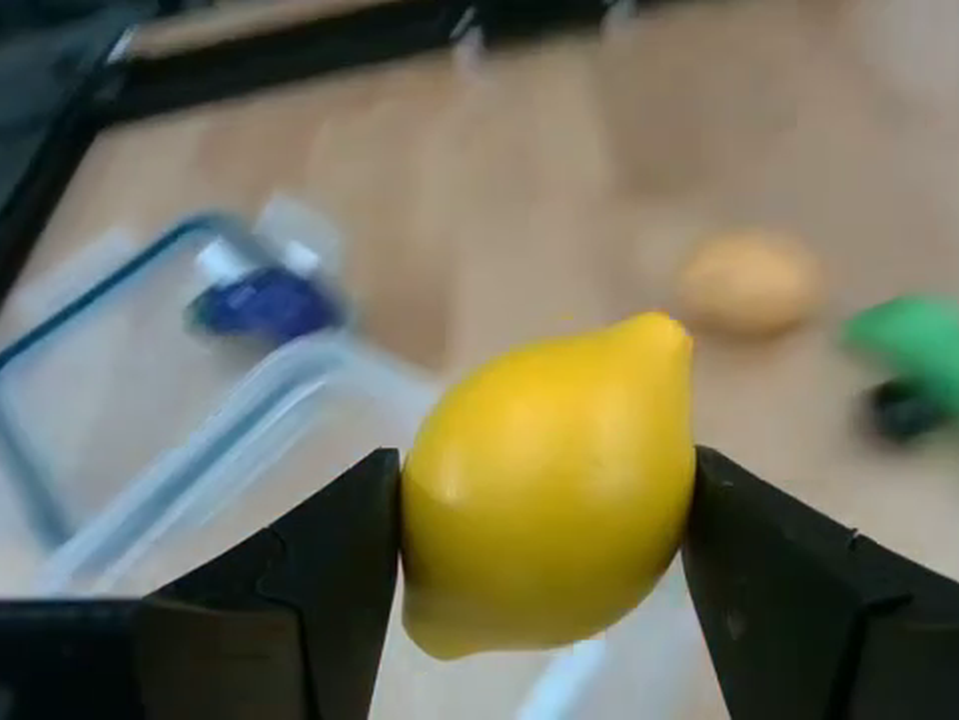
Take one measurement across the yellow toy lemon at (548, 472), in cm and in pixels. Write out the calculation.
Physical size ~ 4.4 cm
Edge pixels: (548, 341), (548, 649)
Size in the image = 649 - 341 = 308 px
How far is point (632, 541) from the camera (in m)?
0.09
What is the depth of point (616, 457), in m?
0.09
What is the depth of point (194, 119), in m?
0.48
